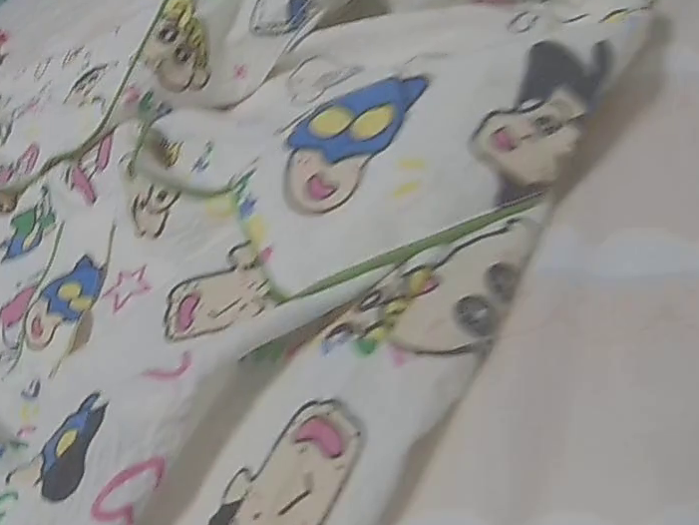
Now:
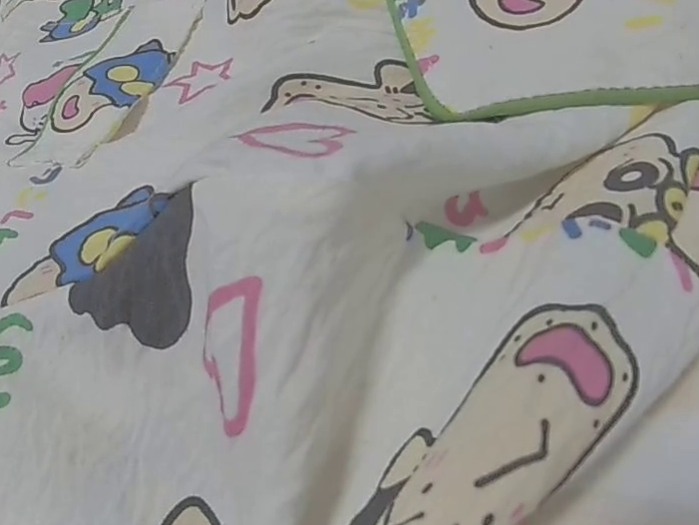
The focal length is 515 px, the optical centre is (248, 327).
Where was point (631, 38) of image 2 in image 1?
[396, 206]
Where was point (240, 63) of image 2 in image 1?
[151, 269]
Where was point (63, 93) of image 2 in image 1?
[28, 313]
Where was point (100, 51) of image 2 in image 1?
[48, 270]
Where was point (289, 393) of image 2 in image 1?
out of view
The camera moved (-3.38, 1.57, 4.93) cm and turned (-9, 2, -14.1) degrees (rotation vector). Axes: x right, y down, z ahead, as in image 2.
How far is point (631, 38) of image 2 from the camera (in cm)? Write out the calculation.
Match in image 1: (396, 206)
Lens distortion: too large to triangulate
Depth by eye ≈ 8.2 cm
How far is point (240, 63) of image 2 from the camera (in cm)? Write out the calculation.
Match in image 1: (151, 269)
Lens distortion: too large to triangulate
Depth by eye ≈ 13.5 cm
